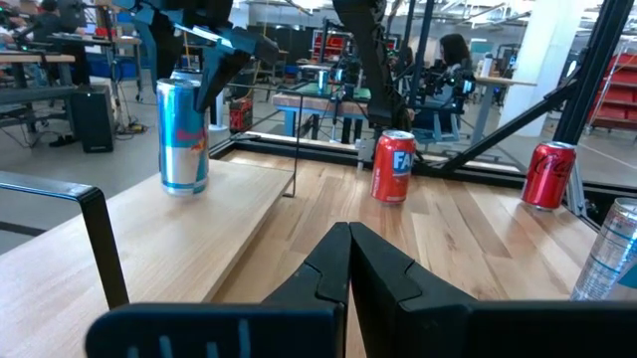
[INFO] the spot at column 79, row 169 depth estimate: 283.2cm
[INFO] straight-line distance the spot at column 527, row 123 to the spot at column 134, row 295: 74.4cm
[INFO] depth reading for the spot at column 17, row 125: 351.9cm
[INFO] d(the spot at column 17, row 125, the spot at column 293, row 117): 357.3cm
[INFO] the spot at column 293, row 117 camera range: 190.5cm
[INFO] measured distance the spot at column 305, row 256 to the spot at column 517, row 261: 29.6cm
